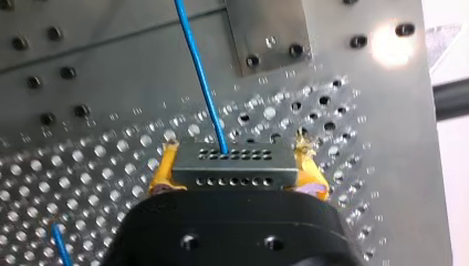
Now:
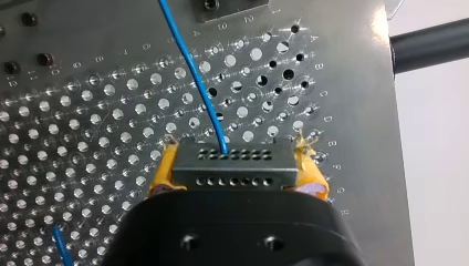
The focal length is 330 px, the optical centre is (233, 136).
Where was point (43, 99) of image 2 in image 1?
[77, 148]
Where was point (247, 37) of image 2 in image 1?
[287, 91]
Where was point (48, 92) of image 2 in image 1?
[82, 142]
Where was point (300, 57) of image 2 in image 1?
[341, 109]
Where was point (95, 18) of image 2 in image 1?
[134, 71]
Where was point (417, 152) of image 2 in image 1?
[456, 201]
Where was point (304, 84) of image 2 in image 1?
[345, 135]
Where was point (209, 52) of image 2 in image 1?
[249, 105]
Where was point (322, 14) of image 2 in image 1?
[365, 69]
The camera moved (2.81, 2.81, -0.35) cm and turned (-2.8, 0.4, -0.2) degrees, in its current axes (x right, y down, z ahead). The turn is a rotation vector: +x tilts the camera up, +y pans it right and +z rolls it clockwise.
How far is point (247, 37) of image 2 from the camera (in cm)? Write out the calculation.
Same point in image 1: (287, 91)
Lens distortion: small
Without the rotation = (287, 91) rotated by (2.8, -0.4, 0.2) degrees = (285, 75)
Disparity in x = 285 - 247 = 38 px
Pixels from centre = 285 - 233 = 52 px
Depth = (focal length * move right - pixels from centre * move ahead) / disparity = (330 * 2.81 - 52 * (-0.35)) / 38 = (927.3 - (-18.2)) / 38 = 945.5 / 38 = 24.9 cm
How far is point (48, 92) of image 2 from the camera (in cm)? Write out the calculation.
Same point in image 1: (82, 142)
Lens distortion: small
Without the rotation = (82, 142) rotated by (2.8, -0.4, 0.2) degrees = (79, 125)
Disparity in y = 125 - 92 = 33 px
Pixels from centre = 125 - 136 = -11 px
Depth = (focal length * move down - pixels from centre * move ahead) / disparity = (330 * 2.81 - (-11) * (-0.35)) / 33 = (927.3 - 3.85) / 33 = 923.45 / 33 = 28.0 cm
